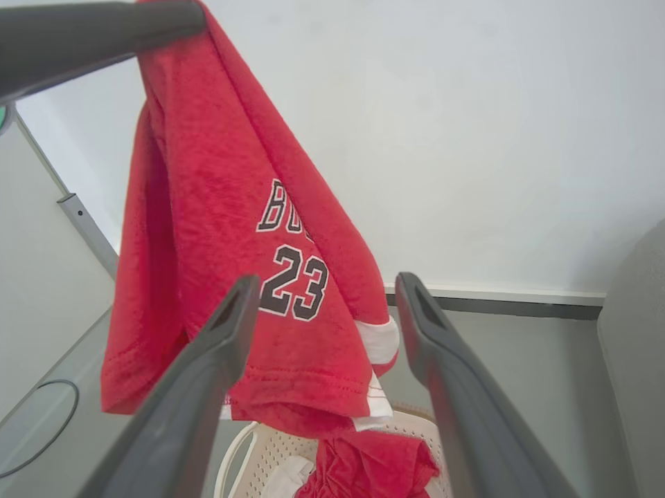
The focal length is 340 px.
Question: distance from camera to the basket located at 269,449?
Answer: 18.5in

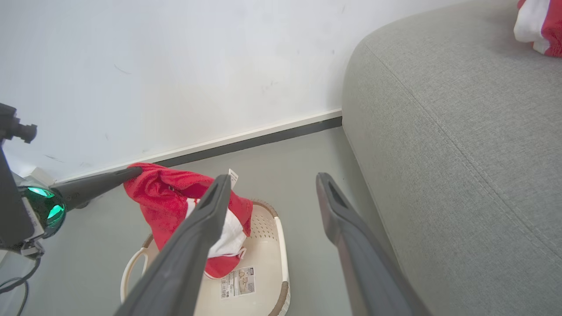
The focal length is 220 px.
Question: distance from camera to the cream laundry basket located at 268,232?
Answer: 18.3in

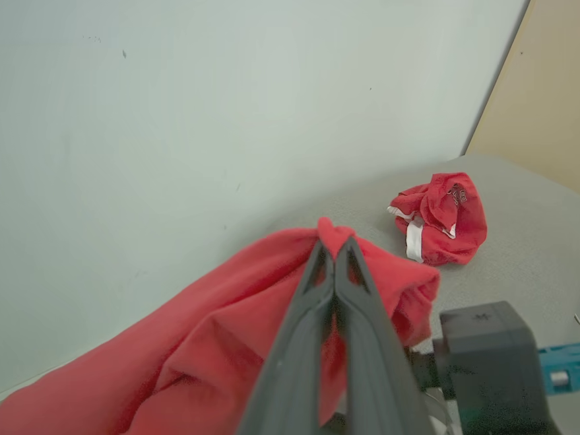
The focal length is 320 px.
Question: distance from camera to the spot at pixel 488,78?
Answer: 45.7in

